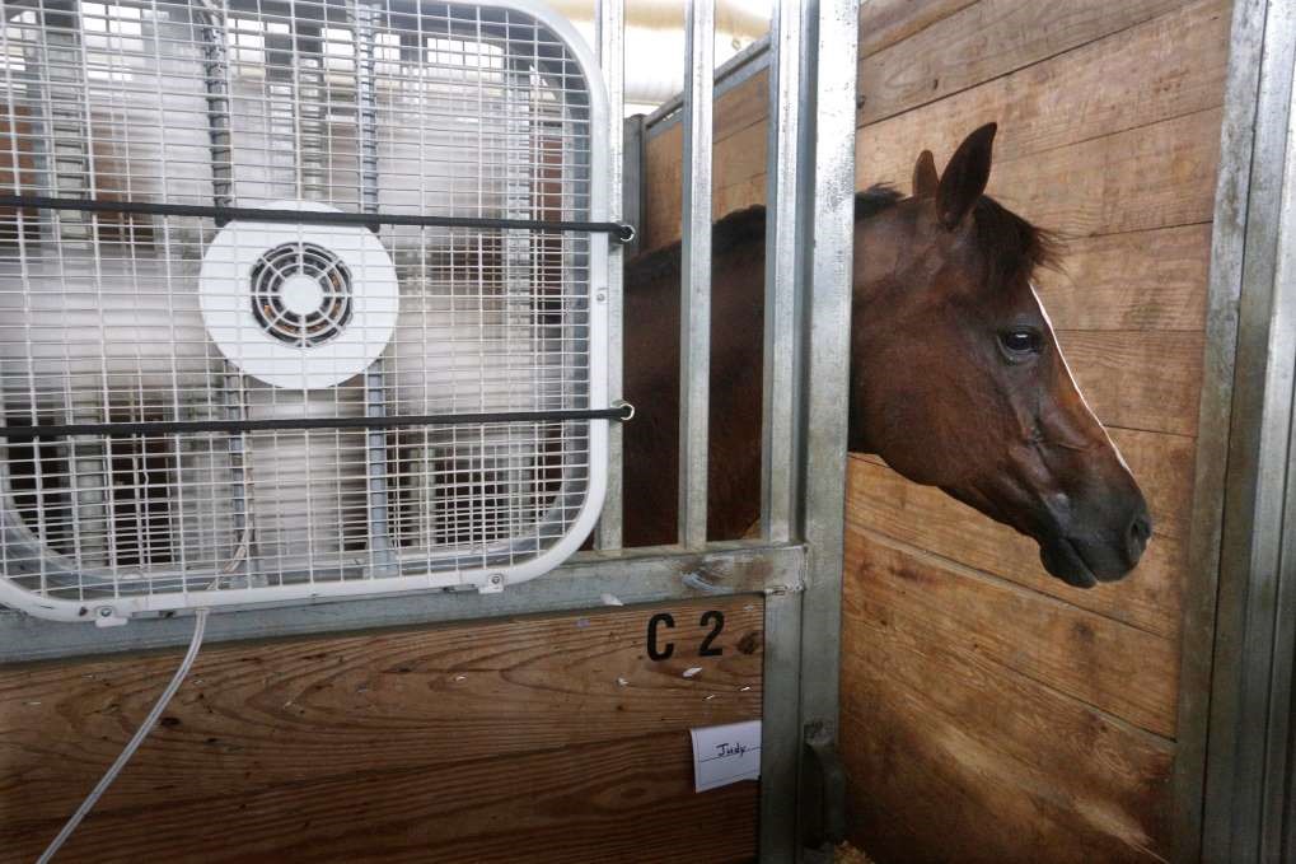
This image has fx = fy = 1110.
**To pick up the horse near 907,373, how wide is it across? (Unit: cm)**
44.1 cm

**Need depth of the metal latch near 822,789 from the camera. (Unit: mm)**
1141 mm

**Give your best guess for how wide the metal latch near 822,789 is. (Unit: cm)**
4.6 cm

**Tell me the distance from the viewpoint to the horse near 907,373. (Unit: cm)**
144.0 cm

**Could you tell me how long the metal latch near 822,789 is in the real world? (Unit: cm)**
12.7 cm

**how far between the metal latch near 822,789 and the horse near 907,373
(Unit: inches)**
22.0 in

